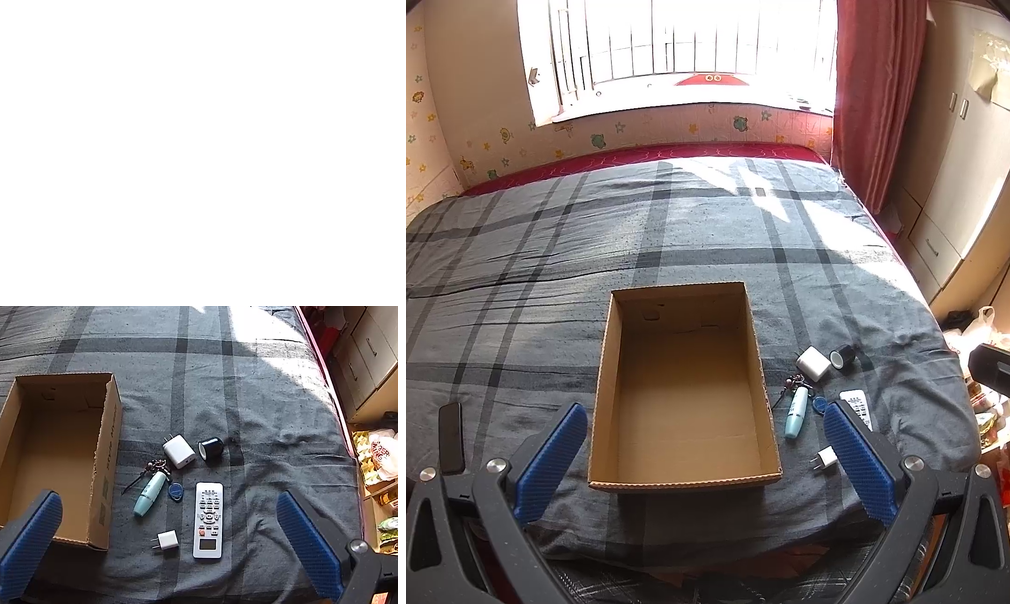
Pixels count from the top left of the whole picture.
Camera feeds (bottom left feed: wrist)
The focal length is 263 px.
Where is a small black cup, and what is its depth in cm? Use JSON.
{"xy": [211, 449], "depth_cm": 47.7}
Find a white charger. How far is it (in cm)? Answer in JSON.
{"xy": [178, 451], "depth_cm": 48.4}
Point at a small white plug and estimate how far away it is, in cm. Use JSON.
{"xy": [167, 542], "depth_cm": 39.3}
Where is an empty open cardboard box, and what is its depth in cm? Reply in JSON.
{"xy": [50, 457], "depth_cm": 49.5}
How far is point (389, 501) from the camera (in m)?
0.869
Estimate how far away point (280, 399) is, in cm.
56.1
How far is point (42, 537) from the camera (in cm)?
9.9
